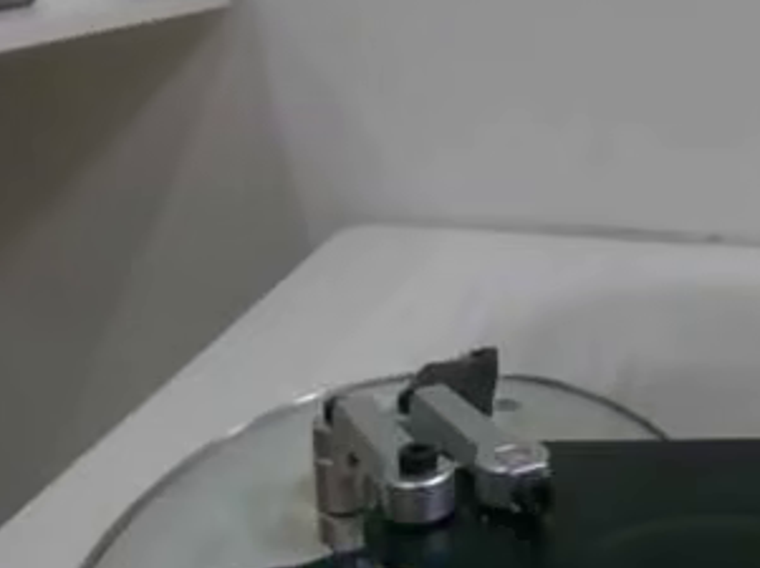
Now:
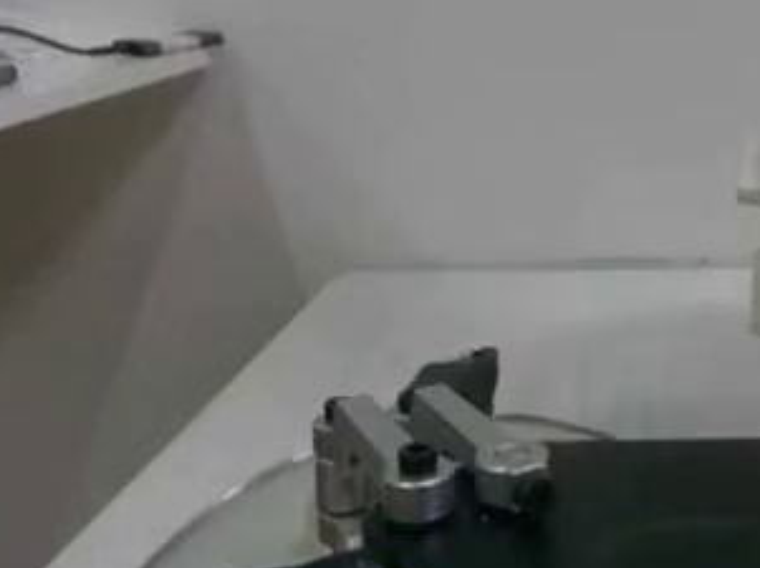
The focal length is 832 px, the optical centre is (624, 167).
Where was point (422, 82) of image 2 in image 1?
[444, 36]
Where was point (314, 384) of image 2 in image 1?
[318, 332]
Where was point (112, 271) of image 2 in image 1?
[118, 207]
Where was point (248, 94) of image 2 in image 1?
[266, 37]
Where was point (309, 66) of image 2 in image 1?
[330, 13]
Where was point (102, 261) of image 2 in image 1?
[108, 196]
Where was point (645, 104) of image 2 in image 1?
[668, 74]
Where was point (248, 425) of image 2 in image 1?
[250, 367]
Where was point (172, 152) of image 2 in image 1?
[186, 91]
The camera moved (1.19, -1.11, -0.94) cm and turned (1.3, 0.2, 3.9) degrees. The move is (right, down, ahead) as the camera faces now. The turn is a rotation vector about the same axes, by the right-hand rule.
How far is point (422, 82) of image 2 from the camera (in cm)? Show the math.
Match in image 1: (444, 36)
Lens distortion: small
Corrected for the turn = (444, 36) rotated by (-1.3, -0.2, -3.9) degrees = (434, 68)
Shift in y = 68 − 82 = -14 px
Pixels from centre = 68 − 167 = -99 px
Depth = (focal length × move down − pixels from centre × move ahead) ÷ shift = (832 × (-1.11) − (-99) × (-0.94)) ÷ (-14) = (-923.52 − 93.06) ÷ (-14) = -1016.58 ÷ (-14) = 72.6 cm
